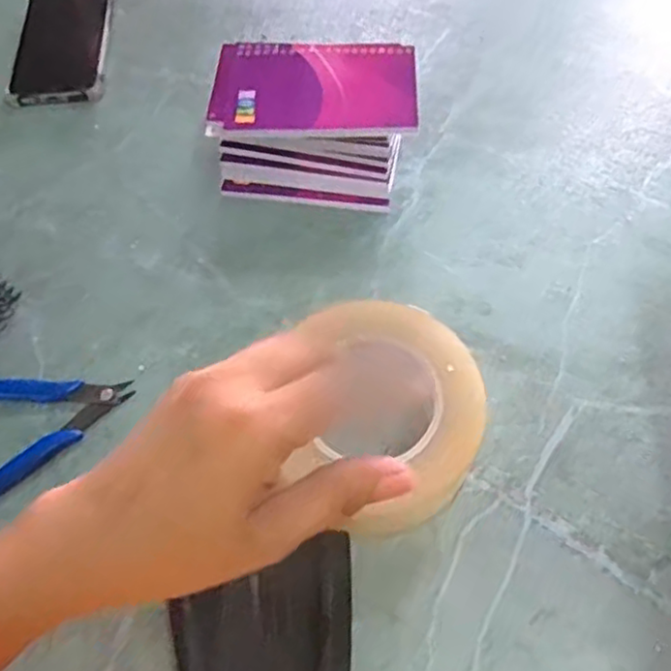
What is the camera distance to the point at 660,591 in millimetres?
377

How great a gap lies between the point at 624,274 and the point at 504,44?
0.861ft

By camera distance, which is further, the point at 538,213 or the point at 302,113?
the point at 538,213

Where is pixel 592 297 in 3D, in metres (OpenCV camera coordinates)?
(0.180, -0.027, 0.472)

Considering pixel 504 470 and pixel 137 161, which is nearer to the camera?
pixel 504 470

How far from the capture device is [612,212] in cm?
50.7

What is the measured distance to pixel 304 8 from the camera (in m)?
0.64

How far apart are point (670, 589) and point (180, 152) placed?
46.3 centimetres

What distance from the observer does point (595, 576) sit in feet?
1.26

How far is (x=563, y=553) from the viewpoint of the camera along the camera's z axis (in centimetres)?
39.1

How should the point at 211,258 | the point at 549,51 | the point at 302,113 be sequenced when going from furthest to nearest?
the point at 549,51, the point at 211,258, the point at 302,113

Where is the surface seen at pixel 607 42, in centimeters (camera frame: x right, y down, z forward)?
(24.8, -26.7, 60.9)

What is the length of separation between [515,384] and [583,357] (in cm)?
5.2

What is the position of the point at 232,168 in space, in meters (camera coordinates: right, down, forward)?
(-0.080, -0.130, 0.528)

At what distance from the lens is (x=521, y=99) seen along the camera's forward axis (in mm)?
570

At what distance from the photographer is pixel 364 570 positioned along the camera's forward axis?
389 millimetres

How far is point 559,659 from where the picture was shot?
1.192 ft

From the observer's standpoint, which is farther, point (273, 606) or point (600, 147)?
point (600, 147)

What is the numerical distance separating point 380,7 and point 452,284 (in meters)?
0.32

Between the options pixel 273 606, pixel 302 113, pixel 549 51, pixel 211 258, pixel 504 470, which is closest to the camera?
pixel 273 606

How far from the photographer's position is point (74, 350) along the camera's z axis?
0.47 m

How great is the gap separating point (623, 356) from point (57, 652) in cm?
38.8

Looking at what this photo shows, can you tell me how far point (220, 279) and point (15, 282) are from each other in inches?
5.92
